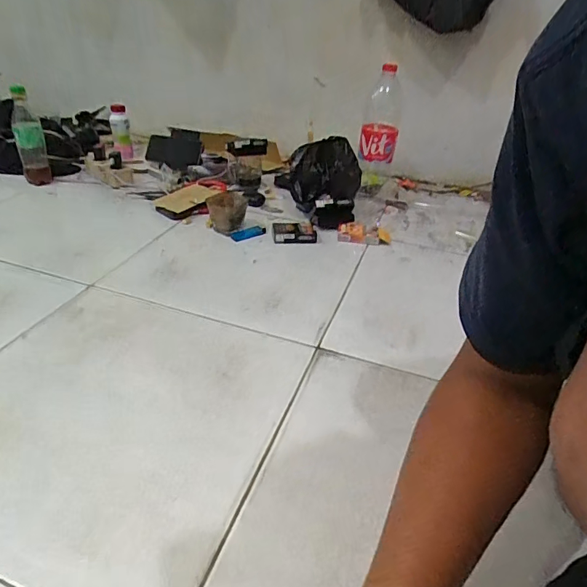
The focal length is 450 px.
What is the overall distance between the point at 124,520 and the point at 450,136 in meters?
1.095

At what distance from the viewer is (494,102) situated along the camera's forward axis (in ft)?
3.778

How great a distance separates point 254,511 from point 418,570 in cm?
19.6

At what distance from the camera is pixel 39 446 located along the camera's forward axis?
1.593 ft

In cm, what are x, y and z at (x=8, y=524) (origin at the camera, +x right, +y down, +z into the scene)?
(-26.4, 21.4, 42.0)

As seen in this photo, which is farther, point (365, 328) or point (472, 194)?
point (472, 194)

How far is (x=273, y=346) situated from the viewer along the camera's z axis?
661 mm

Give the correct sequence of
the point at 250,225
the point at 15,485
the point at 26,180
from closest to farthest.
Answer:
1. the point at 15,485
2. the point at 250,225
3. the point at 26,180

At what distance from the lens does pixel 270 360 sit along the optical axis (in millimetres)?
640

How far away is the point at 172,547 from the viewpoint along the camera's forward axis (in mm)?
413

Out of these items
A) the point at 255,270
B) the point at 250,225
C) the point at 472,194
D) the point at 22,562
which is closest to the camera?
the point at 22,562

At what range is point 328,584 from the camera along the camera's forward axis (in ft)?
1.271

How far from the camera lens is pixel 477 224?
104.4 centimetres

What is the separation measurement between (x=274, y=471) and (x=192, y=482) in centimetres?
8.6

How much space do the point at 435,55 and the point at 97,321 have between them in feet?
2.934

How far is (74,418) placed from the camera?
0.525 meters

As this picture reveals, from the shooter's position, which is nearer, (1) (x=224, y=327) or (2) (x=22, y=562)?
(2) (x=22, y=562)

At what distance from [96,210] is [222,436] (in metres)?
0.629

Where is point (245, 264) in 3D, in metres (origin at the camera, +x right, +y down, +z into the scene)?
(-0.089, -0.053, 0.838)

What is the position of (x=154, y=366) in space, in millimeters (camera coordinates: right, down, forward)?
(-185, 97, 604)

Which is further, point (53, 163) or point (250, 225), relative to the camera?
point (53, 163)

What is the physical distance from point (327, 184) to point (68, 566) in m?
0.834

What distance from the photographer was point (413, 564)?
11.53 inches
